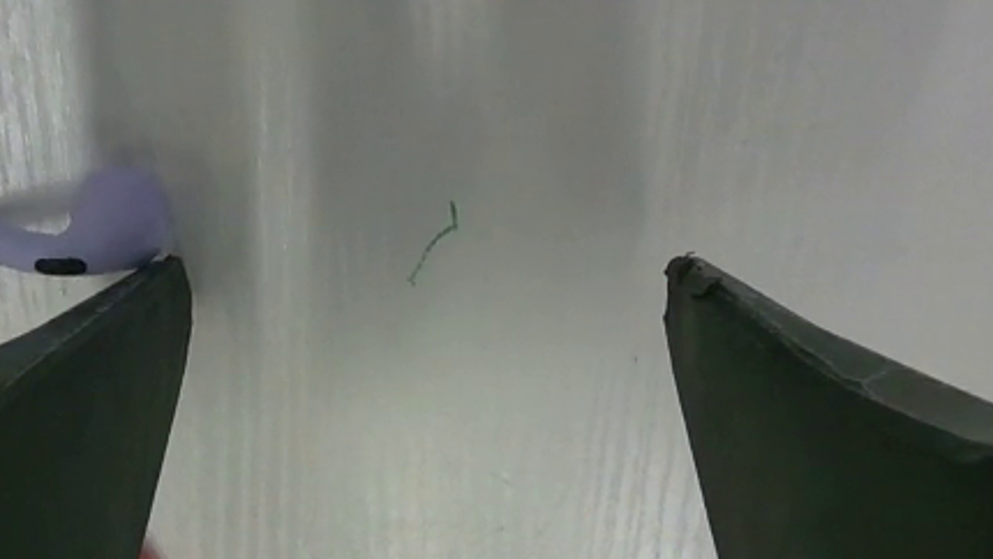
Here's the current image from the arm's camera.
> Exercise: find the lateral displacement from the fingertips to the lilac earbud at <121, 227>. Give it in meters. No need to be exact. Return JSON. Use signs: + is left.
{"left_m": 0.05}
